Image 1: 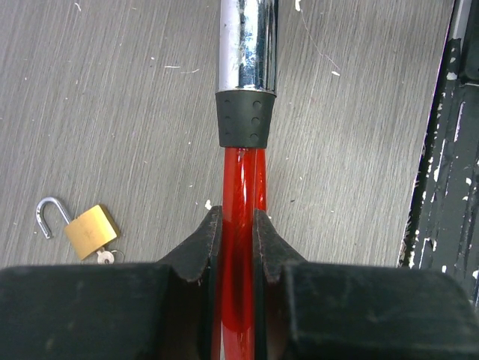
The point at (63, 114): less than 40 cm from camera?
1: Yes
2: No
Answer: 1
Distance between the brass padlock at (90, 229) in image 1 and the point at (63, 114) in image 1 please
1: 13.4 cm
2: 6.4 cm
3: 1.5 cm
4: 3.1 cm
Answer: 1
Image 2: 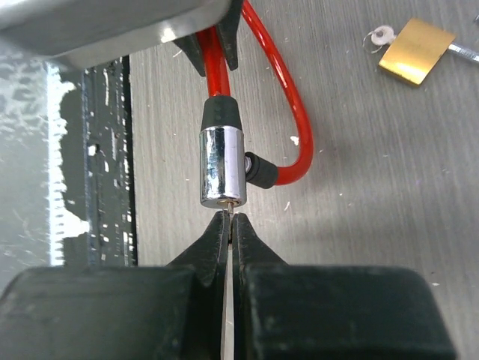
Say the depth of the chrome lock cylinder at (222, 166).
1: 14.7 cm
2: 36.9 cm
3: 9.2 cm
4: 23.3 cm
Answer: 1
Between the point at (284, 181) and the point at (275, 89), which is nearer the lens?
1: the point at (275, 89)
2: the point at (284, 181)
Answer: 2
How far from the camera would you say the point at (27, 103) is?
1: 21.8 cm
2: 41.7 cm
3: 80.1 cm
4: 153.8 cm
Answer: 2
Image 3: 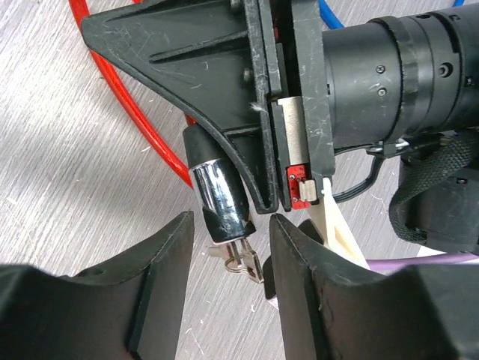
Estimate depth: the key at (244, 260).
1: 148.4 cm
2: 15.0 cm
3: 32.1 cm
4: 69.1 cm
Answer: 2
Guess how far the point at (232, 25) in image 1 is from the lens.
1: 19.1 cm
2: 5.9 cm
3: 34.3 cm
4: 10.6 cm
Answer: 4
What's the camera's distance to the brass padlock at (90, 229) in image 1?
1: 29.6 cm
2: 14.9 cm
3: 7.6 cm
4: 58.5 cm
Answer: 1
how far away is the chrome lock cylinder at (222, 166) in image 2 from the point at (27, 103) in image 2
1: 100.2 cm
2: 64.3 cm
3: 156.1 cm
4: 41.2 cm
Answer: 4
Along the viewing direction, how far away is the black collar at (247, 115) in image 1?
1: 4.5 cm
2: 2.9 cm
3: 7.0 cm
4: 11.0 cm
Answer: 4
